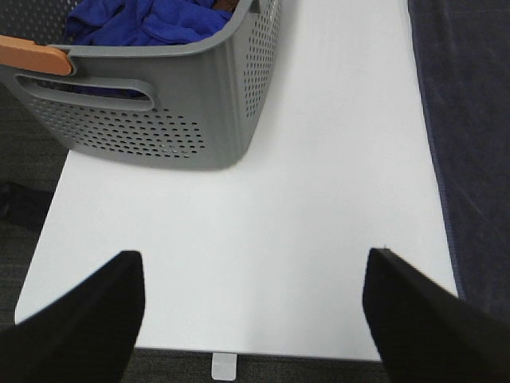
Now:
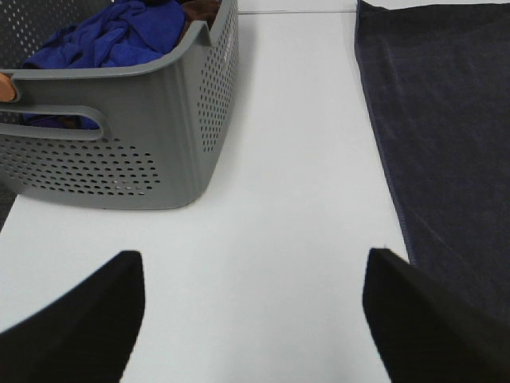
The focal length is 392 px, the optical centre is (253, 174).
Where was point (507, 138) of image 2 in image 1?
out of view
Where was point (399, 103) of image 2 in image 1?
[451, 63]
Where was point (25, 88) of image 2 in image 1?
[81, 64]
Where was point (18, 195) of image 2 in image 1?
[70, 151]
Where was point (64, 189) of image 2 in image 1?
[115, 149]
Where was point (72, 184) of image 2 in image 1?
[122, 145]
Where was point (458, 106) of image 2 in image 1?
out of view
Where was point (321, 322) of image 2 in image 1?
[354, 287]
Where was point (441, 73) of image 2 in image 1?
[500, 28]
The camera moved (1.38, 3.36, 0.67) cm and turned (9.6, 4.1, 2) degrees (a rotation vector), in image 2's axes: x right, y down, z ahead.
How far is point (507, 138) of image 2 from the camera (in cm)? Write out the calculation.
Match in image 1: out of view, so can't triangulate
Depth ~ 48.7 cm
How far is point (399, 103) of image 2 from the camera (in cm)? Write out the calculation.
Match in image 1: (451, 63)
Lens distortion: small
Without the rotation = (451, 63) rotated by (-9.6, -4.1, -2) degrees = (409, 128)
Disparity in y = 128 - 103 = 25 px
Pixels from centre = 128 - 174 = -46 px
Depth = (focal length * move down - pixels from centre * move ahead) / disparity = (392 * 3.36 - (-46) * 0.67) / 25 = (1317.12 - (-30.82)) / 25 = 1347.94 / 25 = 53.9 cm
